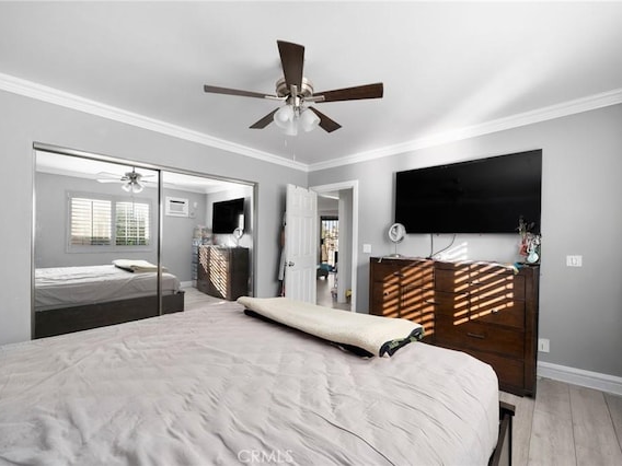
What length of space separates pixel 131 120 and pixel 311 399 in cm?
308

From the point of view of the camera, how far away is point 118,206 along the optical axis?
2.89m

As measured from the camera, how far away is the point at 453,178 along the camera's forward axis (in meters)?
3.24

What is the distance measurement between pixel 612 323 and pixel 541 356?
61cm

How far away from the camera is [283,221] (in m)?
4.36

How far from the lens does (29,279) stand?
89.4 inches

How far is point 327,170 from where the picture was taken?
4.53m

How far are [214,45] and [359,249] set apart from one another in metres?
3.02

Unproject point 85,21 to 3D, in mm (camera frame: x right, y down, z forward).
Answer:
(-1299, -1221, 1616)

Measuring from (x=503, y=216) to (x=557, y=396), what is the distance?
160 centimetres

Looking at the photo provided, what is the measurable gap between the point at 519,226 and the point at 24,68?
4.33 metres

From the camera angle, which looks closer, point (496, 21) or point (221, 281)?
point (496, 21)

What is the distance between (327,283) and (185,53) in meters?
6.70

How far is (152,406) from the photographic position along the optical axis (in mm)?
886

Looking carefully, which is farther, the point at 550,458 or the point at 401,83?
the point at 401,83

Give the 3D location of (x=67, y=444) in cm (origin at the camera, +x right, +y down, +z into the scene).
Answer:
(-62, 54, 72)

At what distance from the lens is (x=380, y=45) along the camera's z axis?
1819 mm

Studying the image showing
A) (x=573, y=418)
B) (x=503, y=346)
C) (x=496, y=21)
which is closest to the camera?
(x=496, y=21)

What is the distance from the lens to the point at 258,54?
189 centimetres

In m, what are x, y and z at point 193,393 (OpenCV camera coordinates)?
(-0.41, 0.55, 0.97)

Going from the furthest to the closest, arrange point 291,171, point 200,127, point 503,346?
point 291,171, point 200,127, point 503,346

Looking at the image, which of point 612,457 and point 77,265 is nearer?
point 612,457

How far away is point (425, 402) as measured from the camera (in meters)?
0.95
